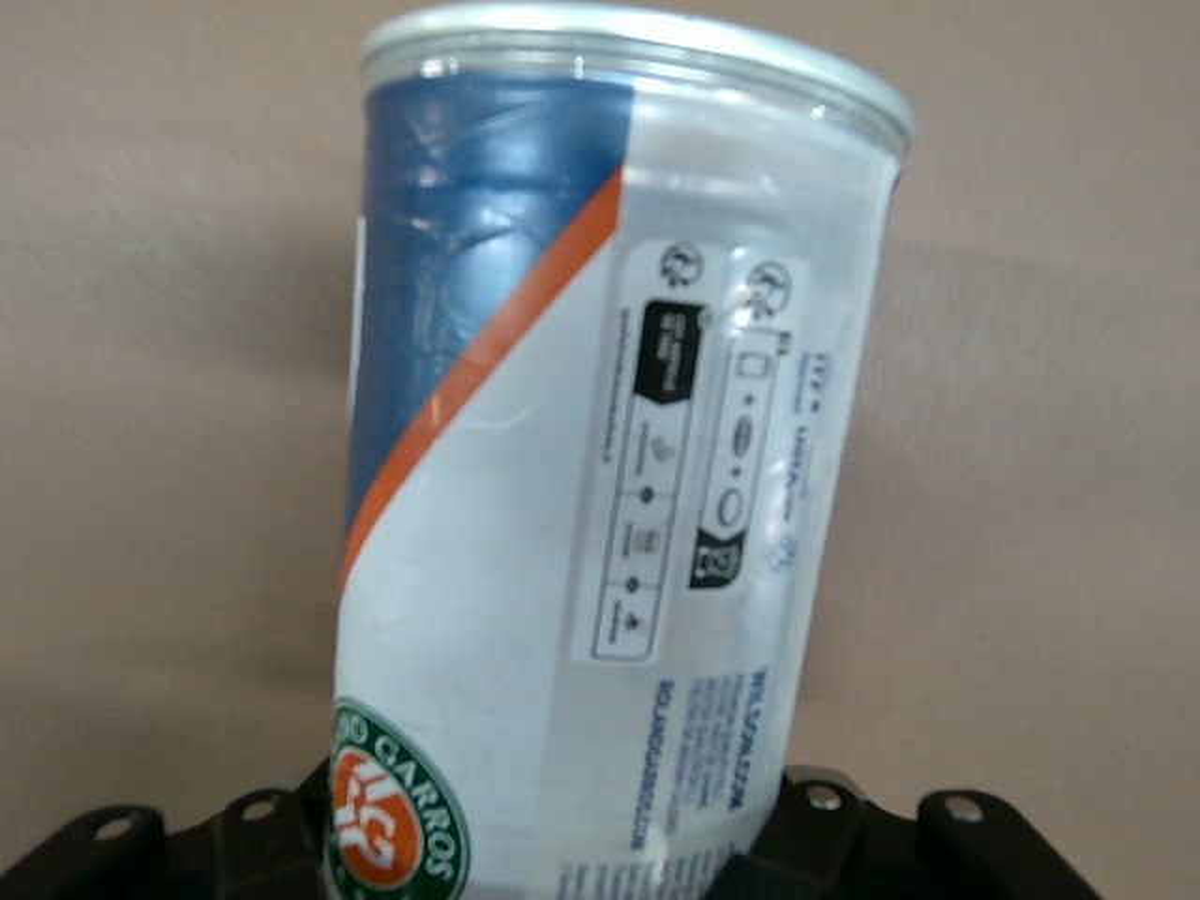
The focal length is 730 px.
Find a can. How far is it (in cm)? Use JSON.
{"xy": [627, 205], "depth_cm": 8.2}
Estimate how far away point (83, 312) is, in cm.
18.2
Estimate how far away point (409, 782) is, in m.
0.096
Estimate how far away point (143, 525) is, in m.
0.191
